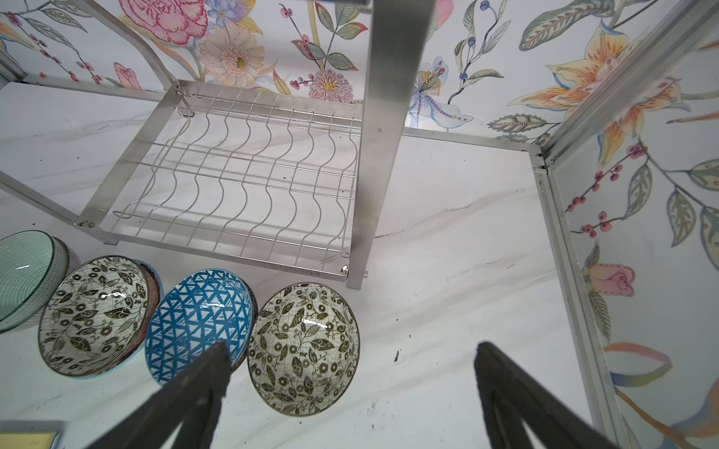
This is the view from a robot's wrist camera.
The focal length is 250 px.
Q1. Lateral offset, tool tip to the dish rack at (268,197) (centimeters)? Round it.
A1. left by 13

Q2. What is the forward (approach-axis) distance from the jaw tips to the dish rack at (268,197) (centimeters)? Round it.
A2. 33

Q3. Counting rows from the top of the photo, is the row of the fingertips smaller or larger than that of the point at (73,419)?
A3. smaller

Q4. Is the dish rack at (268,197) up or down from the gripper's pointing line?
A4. down

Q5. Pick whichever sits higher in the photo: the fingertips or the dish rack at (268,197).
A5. the dish rack at (268,197)

